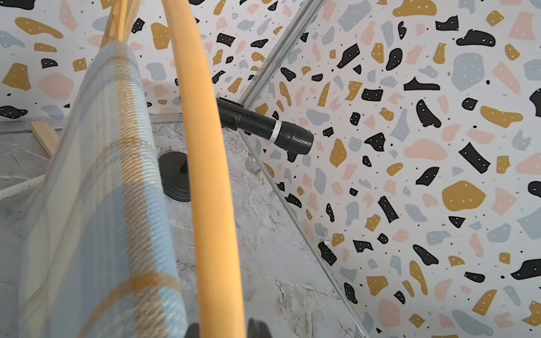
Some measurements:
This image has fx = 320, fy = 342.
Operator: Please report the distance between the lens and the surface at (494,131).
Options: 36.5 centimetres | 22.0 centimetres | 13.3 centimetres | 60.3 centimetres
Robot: 60.3 centimetres
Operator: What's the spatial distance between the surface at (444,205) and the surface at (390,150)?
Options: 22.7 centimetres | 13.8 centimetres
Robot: 13.8 centimetres
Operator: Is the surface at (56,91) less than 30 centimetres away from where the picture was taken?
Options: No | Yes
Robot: No
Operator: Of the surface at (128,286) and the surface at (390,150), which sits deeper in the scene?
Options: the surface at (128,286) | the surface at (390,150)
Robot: the surface at (390,150)
